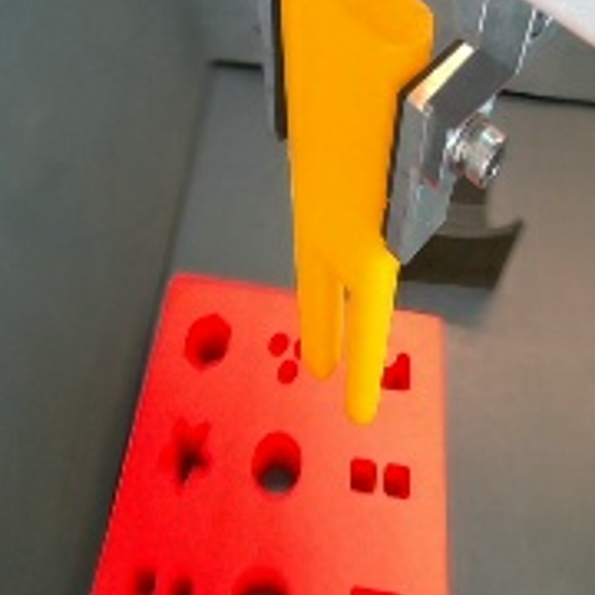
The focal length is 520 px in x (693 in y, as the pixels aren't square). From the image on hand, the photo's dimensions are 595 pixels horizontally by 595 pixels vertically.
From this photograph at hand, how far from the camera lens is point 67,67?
463 millimetres

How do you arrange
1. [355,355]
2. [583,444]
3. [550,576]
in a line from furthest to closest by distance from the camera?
[583,444] > [550,576] > [355,355]

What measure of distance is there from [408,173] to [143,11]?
521 mm

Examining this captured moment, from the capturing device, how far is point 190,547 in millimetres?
353

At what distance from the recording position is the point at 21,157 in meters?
0.41

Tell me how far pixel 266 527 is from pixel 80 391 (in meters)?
0.17

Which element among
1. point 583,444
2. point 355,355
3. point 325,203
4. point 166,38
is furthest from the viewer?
point 166,38

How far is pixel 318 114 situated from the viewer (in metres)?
0.14

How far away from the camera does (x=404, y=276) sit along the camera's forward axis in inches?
19.91

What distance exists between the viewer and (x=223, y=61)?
0.64 metres

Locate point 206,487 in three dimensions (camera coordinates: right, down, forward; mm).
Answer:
(-63, 100, 370)

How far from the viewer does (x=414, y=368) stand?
0.41 metres

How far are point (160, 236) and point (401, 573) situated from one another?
31.5 cm

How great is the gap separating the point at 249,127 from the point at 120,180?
0.560 ft

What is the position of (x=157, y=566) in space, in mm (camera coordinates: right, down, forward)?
(-92, 133, 348)

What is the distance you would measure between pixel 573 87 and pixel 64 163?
578mm

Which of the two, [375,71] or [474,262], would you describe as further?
[474,262]

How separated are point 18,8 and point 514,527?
52.1 centimetres

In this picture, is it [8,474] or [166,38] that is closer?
[8,474]

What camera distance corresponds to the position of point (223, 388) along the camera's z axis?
1.317ft

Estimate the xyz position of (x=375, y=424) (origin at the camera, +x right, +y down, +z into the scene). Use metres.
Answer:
(0.059, 0.072, 0.391)

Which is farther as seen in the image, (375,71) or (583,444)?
(583,444)

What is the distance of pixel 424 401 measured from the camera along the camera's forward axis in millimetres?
400
